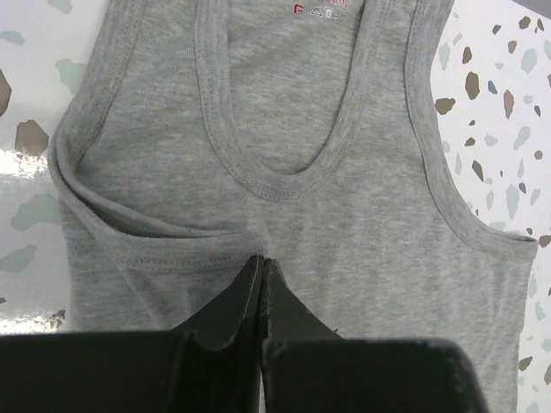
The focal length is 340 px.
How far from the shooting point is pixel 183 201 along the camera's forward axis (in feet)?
0.56

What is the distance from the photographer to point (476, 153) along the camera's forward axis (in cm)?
24.5

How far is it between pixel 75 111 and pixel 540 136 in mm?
328

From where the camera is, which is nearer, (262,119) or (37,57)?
(37,57)

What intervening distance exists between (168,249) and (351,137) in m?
0.12

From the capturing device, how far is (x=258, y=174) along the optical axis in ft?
0.60

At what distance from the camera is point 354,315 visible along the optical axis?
0.21 meters

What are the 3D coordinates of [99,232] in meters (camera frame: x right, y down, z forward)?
(-0.078, 0.012, 0.152)

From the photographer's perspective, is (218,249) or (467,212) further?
(467,212)

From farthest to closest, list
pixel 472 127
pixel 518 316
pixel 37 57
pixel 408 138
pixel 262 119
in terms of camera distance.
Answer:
pixel 518 316
pixel 472 127
pixel 408 138
pixel 262 119
pixel 37 57

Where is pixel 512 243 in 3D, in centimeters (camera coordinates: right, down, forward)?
(18.8, 2.9, 26.4)

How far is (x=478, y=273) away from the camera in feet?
0.83

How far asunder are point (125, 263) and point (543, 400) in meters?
0.37

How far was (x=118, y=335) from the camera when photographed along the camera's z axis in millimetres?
34

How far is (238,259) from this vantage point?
179 millimetres

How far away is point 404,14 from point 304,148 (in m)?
0.11

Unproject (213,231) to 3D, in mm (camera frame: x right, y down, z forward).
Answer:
(-32, 13, 176)

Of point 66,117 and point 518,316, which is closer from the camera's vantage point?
point 66,117

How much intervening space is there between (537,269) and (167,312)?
0.982 ft

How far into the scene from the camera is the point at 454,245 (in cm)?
24.1

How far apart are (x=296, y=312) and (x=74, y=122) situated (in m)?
0.13

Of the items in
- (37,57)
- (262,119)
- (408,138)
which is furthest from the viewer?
(408,138)

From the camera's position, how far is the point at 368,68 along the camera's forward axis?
0.20 meters
